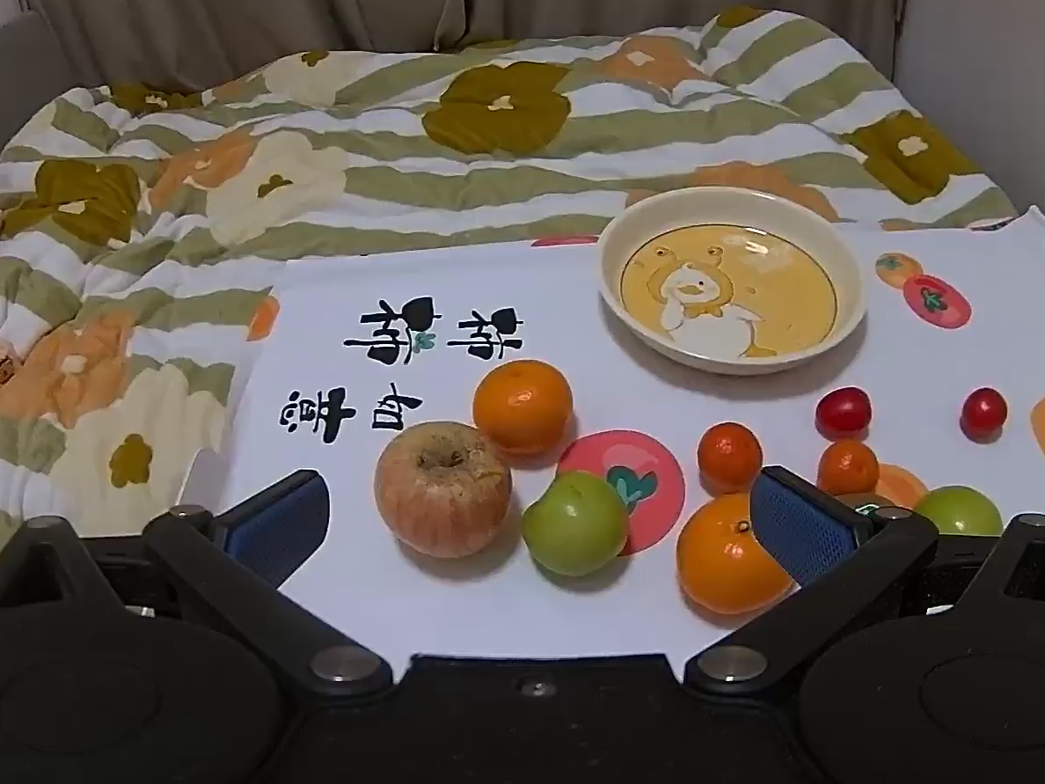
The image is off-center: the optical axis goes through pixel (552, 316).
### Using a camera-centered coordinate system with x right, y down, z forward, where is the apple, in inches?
[-1.7, 3.0, 12.0]

